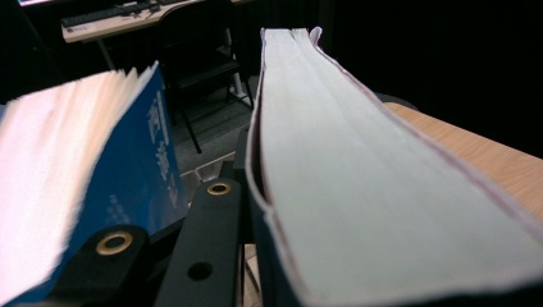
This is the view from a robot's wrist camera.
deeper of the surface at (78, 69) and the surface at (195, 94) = the surface at (195, 94)
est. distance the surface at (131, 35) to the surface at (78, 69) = 0.38m
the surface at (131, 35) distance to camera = 1.67m
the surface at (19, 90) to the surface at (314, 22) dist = 2.17m
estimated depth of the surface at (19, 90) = 1.35m
